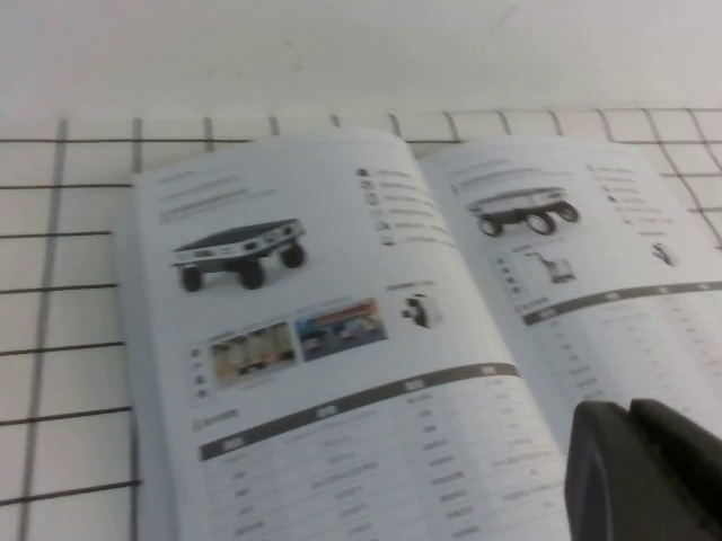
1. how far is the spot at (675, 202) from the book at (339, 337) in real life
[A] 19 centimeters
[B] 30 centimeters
[B] 30 centimeters
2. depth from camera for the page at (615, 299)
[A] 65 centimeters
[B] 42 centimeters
[B] 42 centimeters
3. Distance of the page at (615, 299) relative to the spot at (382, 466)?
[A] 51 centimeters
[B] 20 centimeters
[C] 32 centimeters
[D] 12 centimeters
[B] 20 centimeters
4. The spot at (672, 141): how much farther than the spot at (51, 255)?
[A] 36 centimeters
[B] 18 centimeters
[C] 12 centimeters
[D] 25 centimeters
[B] 18 centimeters
